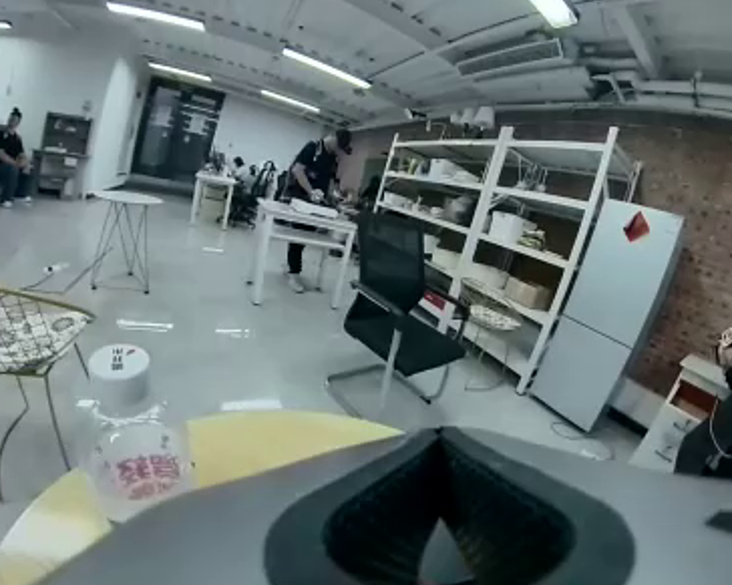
Input: What's the camera's distance to the spot at pixel column 294, row 240 (cm)? Roughly is fine. Write numbers in words.
Output: Two hundred fifty centimetres
Input: What's the depth to the spot at pixel column 200, row 274 (cm)? Roughly is fine. Write numbers in words.
Output: Two hundred seventy-nine centimetres
Input: Give the depth of the spot at pixel column 550, row 111 relative to the camera. In cm, please. Roughly is fine. Write numbers in words.
Output: Two hundred forty-one centimetres
Input: what depth is the spot at pixel column 196, row 280 at
In cm, please. Roughly is fine. Write numbers in words.
Output: Two hundred sixty-two centimetres
Input: Measure how far the spot at pixel column 196, row 280 and the spot at pixel column 153, row 187 are from each other. In cm, please. Roughly is fine. Write numbers in words.
Output: Four hundred thirty-two centimetres
Input: The spot at pixel column 445, row 220 and the spot at pixel column 153, row 187: which is further from the camera?
Output: The spot at pixel column 153, row 187
